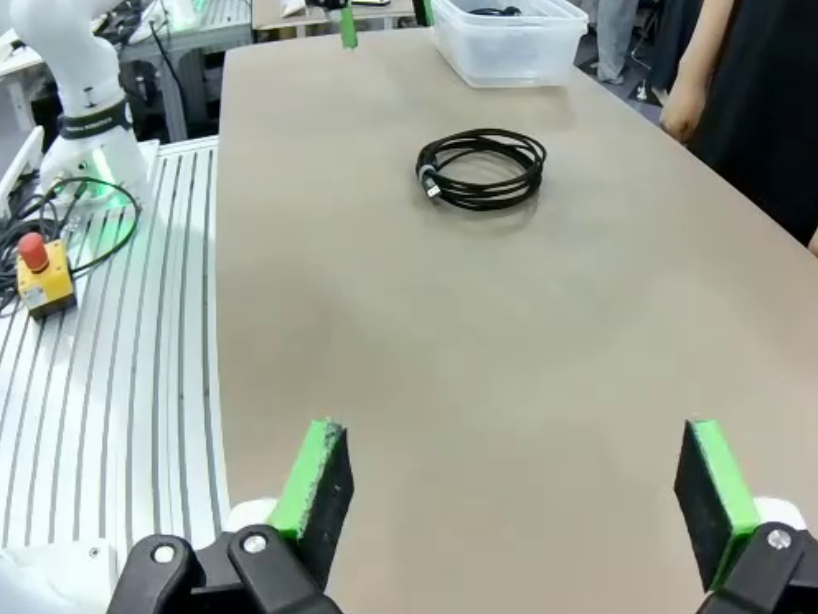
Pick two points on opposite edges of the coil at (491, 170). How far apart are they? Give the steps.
Real size: about 13.9 cm
Opposite edges: (414, 170), (543, 170)
Apparent size = 543 - 414 = 129 px
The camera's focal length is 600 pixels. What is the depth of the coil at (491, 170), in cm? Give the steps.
Distance from the camera = focal length * real size / apparent size = 600 * 13.9 / 129 = 64.7 cm
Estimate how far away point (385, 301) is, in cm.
49.4
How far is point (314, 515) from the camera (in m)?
0.103
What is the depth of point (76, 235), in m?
0.774
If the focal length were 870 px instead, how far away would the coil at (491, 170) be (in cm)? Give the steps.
Distance from the camera = focal length * real size / apparent size = 870 * 13.9 / 129 = 93.7 cm
